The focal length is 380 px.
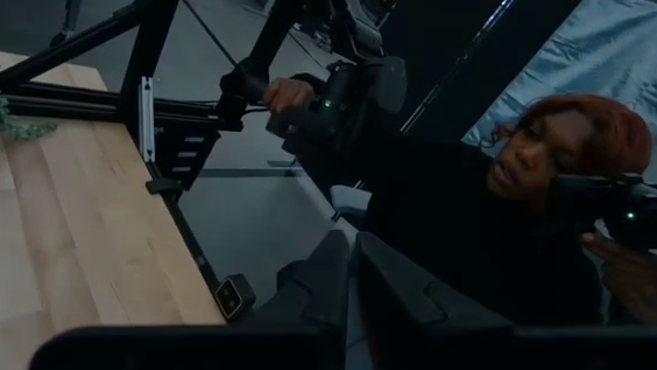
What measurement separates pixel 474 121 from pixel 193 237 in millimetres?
1695

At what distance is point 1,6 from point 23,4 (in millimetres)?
157

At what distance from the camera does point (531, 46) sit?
1.754 meters

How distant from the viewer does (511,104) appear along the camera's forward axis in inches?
72.50

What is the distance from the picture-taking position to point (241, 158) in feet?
8.017

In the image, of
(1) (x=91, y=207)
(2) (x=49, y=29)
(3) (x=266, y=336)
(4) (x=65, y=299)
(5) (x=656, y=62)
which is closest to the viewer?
(3) (x=266, y=336)

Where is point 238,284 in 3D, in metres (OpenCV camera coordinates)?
(-0.127, 0.139, 0.523)

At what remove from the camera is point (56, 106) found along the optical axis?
64.1cm

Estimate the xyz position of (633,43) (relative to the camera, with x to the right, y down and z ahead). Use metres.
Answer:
(1.255, -0.581, 1.583)

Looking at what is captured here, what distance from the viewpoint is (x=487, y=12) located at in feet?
5.982

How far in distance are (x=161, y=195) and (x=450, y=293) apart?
662mm

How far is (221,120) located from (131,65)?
0.854 feet

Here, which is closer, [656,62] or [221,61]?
[656,62]

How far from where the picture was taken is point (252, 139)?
2.671 meters

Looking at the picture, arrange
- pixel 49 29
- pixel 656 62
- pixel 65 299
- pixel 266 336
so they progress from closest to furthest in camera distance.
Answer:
pixel 266 336 < pixel 65 299 < pixel 656 62 < pixel 49 29

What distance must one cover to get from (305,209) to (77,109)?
1784 millimetres

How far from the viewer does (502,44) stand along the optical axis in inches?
71.38

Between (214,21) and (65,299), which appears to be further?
(214,21)

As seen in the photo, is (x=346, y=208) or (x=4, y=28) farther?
(x=4, y=28)

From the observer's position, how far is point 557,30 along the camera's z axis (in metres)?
1.698

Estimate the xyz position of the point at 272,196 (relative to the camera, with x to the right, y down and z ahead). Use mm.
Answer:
(-347, 72, 2301)

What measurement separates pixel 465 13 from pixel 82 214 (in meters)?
1.911

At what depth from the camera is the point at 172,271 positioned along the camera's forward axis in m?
0.546
